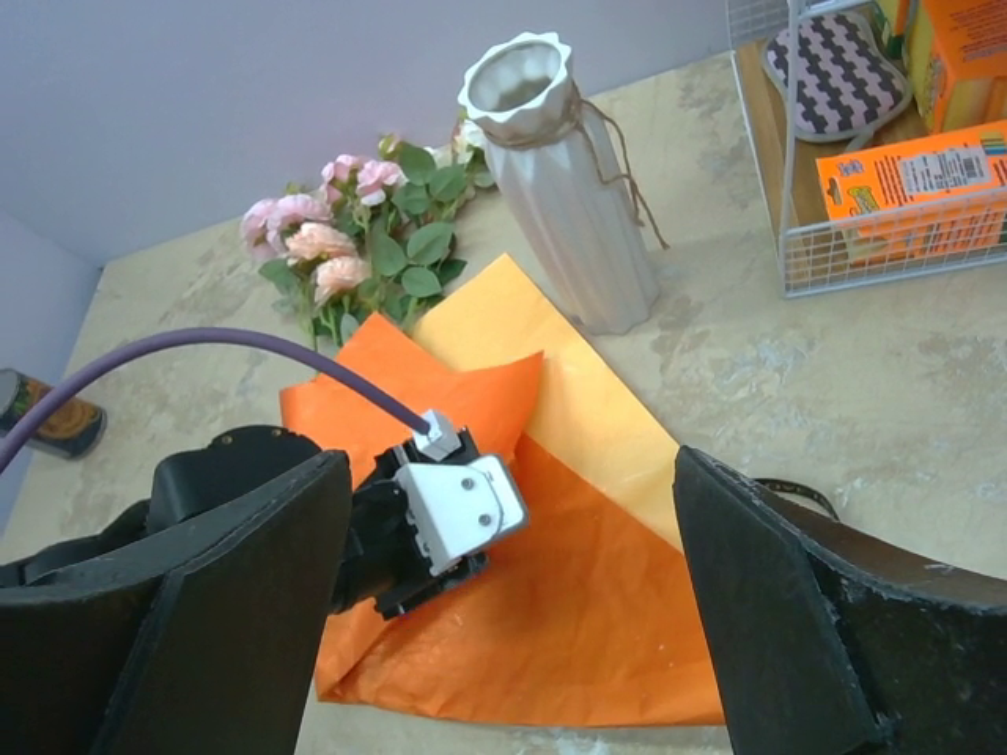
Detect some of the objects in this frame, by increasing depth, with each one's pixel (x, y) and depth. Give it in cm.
- white ceramic vase: [553, 161]; 36.9 cm
- orange box: [938, 194]; 41.4 cm
- orange box: [957, 49]; 42.1 cm
- white wire basket: [947, 235]; 42.4 cm
- orange cloth: [584, 615]; 43.9 cm
- yellow paper sheet: [584, 416]; 51.2 cm
- checkered oven mitt: [847, 88]; 51.4 cm
- pink flower bouquet: [378, 233]; 62.7 cm

